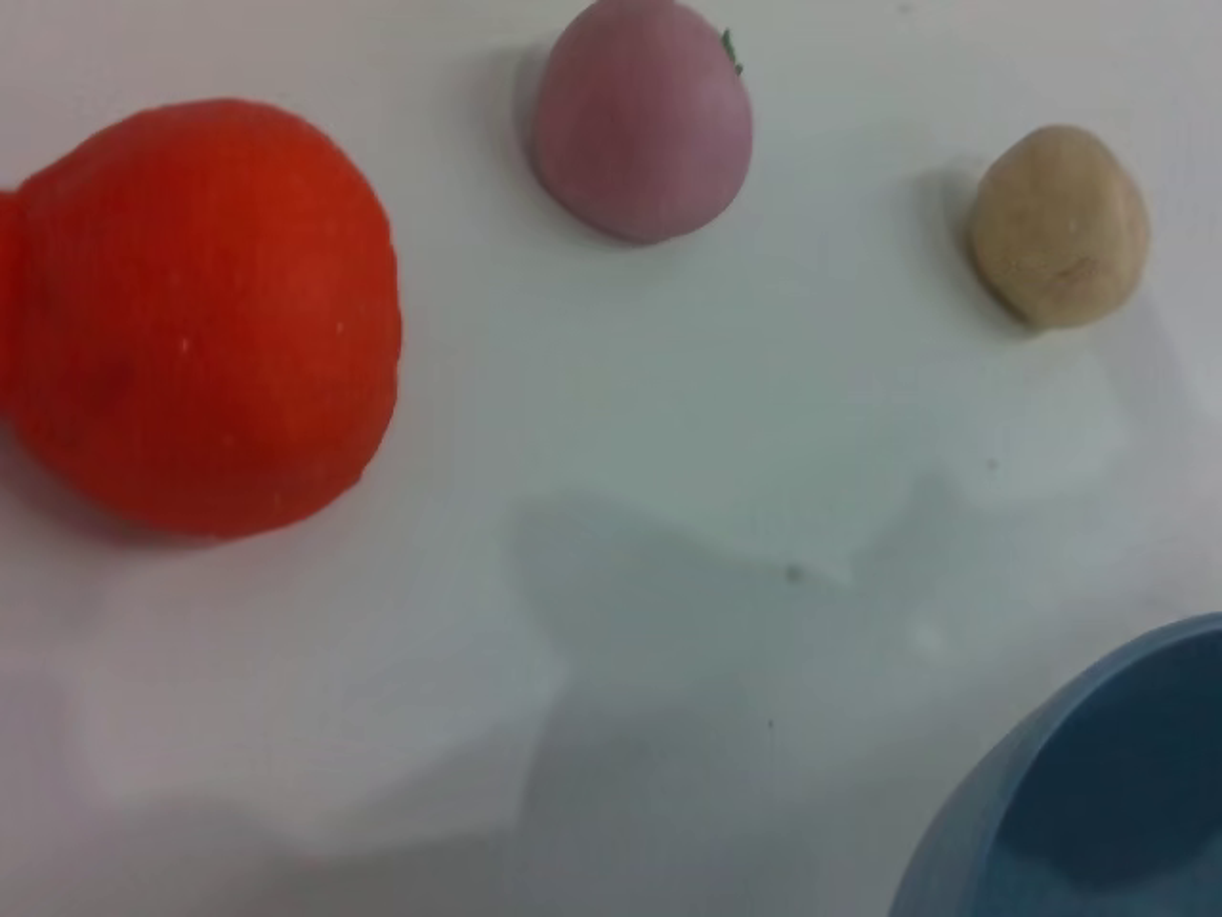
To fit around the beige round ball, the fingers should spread 0.060 meters.
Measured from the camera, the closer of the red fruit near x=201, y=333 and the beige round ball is the red fruit.
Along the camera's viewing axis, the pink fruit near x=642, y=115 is 0.292 meters out.
